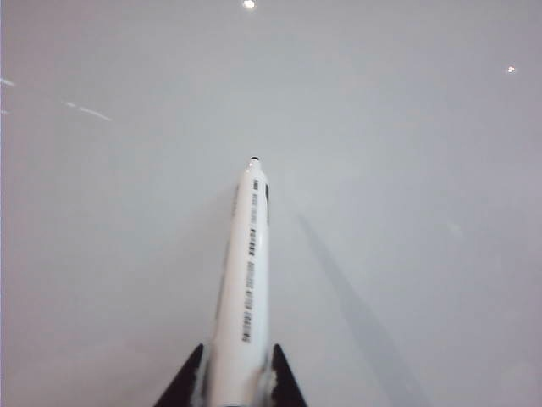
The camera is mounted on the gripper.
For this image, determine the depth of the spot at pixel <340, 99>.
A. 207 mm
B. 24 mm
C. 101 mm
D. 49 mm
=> A
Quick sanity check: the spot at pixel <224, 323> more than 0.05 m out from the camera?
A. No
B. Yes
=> B
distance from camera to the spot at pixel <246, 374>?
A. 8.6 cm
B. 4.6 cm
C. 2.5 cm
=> A
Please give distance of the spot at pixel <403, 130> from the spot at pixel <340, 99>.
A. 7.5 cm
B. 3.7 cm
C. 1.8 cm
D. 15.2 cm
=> B
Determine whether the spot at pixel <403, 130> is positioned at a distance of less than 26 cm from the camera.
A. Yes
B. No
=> A
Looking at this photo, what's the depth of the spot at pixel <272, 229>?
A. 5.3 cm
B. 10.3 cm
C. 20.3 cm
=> C
